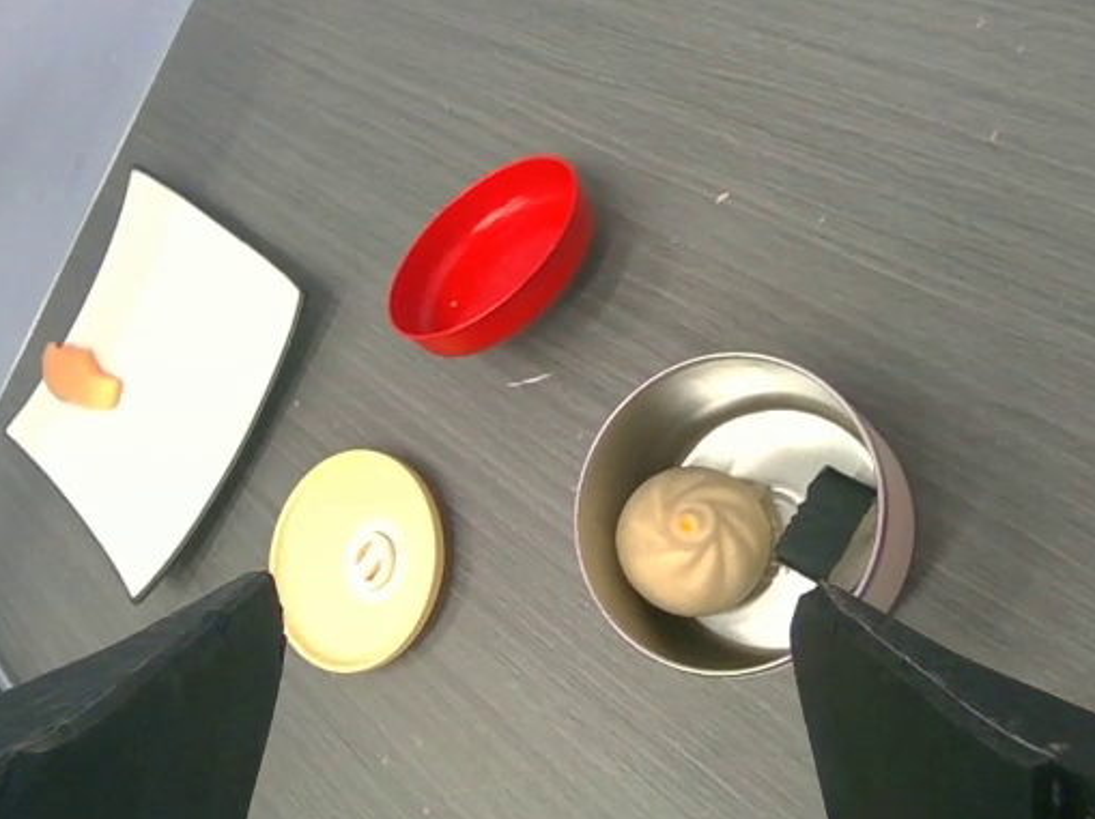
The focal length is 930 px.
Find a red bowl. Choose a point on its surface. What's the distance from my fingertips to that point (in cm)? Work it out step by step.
Where the fingertips would meet: pixel (533, 603), depth: about 14.9 cm
Red bowl: pixel (498, 254), depth: about 47.5 cm
Forward = object depth - fingertip depth = 47.5 - 14.9 = 32.6 cm
Right of the fingertips: about -2.5 cm
Down from the fingertips: about -13.9 cm
Straight-line distance = sqrt(forward^2 + right^2 + down^2) = sqrt(32.6^2 + (-2.5)^2 + (-13.9)^2) = 35.5 cm
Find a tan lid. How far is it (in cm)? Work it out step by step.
Location: (358, 538)
Edges: (356, 450), (356, 671)
Span in pixels = 671 - 450 = 221 px
Actual span: about 11.5 cm
Distance from the camera = focal length * actual span / span in pixels = 930 * 11.5 / 221 = 48.4 cm
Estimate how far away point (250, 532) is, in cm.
54.5
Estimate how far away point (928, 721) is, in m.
0.10
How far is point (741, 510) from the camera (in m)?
0.35
